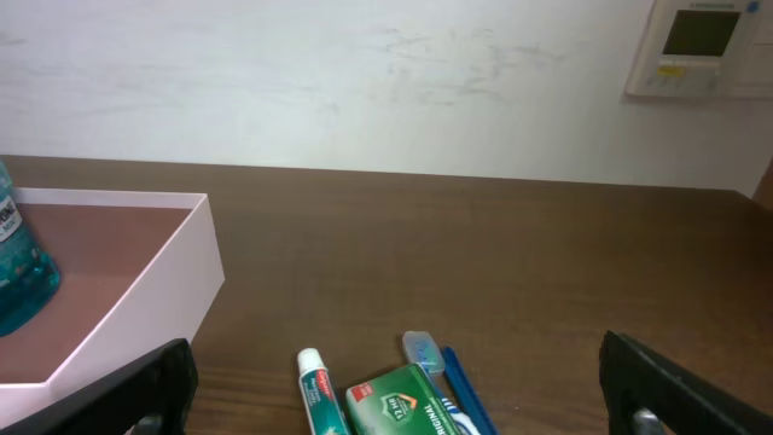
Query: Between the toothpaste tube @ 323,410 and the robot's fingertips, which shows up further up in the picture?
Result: In the picture, the robot's fingertips appear further up.
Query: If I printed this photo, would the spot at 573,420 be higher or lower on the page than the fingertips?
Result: In the photo, the spot at 573,420 appears lower than the fingertips.
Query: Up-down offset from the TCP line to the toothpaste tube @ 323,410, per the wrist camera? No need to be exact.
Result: Shift 6 inches down to line up.
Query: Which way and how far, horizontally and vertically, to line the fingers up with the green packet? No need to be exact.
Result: Move 0 inches to the right and 5 inches down.
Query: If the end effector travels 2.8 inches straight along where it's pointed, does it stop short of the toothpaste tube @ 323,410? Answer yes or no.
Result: Yes.
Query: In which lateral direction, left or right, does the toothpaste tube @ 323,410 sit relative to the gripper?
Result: It's left for the toothpaste tube @ 323,410.
